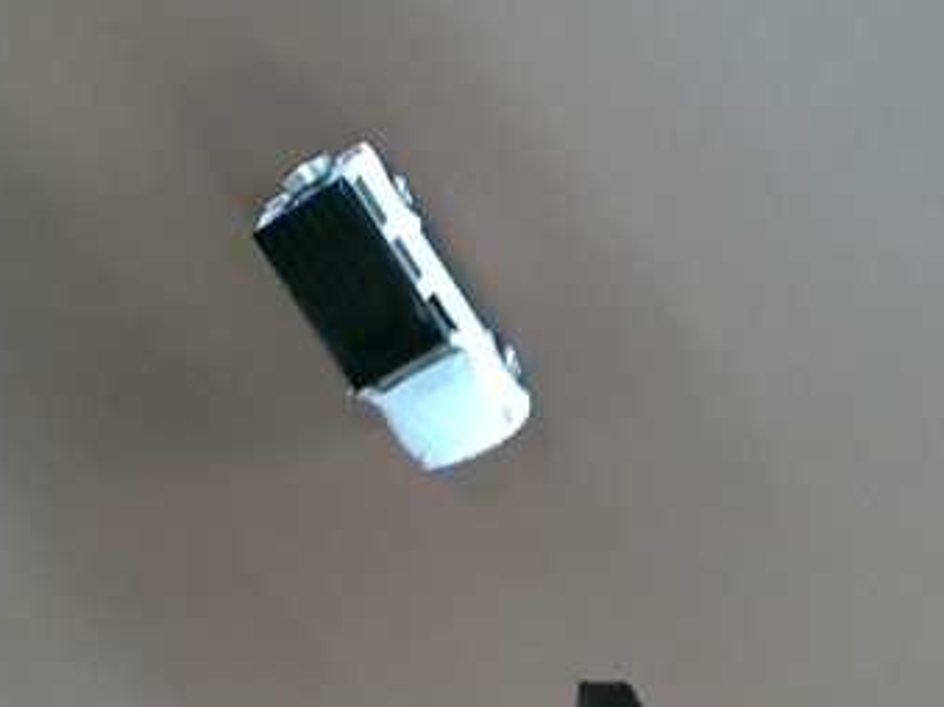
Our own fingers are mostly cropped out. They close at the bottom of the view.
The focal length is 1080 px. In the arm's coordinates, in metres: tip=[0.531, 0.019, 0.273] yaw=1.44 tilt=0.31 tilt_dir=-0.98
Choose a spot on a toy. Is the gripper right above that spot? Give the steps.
Toy: at (388, 313)
Where the gripper would land: (468, 252)
Gap right in the picture ≈ -0.022 m
Gap up in the picture ≈ -0.011 m
Picture right, in the arm's axes = (cos(yaw), sin(yaw)) = (cos(1.44), sin(1.44)) = (0.130, 0.991)
Picture up, in the arm's axes = (-sin(yaw), cos(yaw)) = (-0.991, 0.130)
Move = gap right × picture right + gap up × picture up = -0.022 × (0.130, 0.991) + (-0.011) × (-0.991, 0.130) = (0.008, -0.023) m
Target = tip + move = (0.531, 0.019) + (0.008, -0.023) = (0.539, -0.004) m
Distance to move = √(0.008² + (-0.023)²) = 0.024 m
Lined up (within 0.02 m)? 0.024 ≥ 0.02, so no
